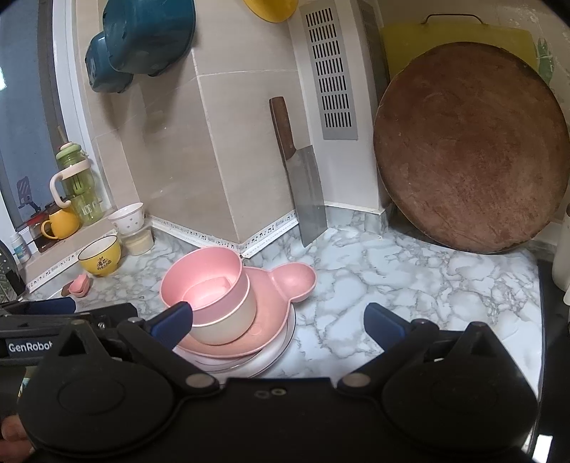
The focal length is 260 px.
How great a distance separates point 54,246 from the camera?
558 mm

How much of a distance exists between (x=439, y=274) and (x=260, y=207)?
0.338 meters

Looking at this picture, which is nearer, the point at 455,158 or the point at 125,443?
the point at 125,443

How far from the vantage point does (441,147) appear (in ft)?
1.179

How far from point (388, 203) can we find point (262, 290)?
1.106ft

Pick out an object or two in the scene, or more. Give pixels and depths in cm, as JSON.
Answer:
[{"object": "cleaver", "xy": [303, 192], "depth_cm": 52.3}]

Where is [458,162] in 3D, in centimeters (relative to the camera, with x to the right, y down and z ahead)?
(29.8, -13.3, 35.4)

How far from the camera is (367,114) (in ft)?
1.403

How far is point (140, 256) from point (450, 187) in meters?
0.755

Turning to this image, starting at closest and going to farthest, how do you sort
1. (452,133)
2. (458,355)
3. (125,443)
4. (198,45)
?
1. (125,443)
2. (458,355)
3. (198,45)
4. (452,133)

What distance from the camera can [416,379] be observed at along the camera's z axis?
5.3 centimetres

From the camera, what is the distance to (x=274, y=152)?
0.468 metres

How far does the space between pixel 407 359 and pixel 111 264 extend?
2.324 ft

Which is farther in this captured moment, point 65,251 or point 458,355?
point 65,251

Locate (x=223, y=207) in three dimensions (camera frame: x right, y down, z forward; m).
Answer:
(-0.093, -0.058, 0.432)

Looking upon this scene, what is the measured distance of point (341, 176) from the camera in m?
0.537

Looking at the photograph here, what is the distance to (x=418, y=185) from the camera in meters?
0.422

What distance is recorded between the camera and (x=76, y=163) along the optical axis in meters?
0.574
